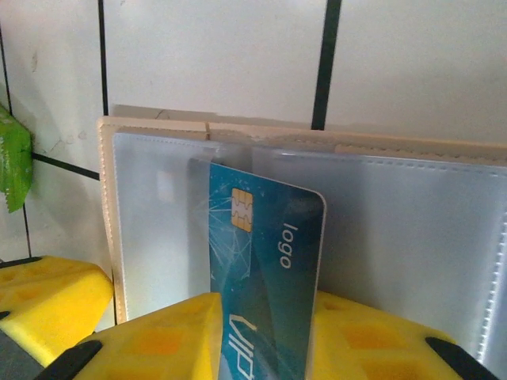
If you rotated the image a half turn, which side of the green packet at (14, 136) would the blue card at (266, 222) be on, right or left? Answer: left
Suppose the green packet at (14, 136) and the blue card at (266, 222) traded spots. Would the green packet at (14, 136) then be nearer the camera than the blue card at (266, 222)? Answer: yes
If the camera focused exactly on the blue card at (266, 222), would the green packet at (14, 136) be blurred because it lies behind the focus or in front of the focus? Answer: behind the focus
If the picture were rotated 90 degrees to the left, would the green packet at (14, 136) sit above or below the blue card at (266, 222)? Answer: below
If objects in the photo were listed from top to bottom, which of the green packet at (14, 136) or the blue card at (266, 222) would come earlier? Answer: the green packet
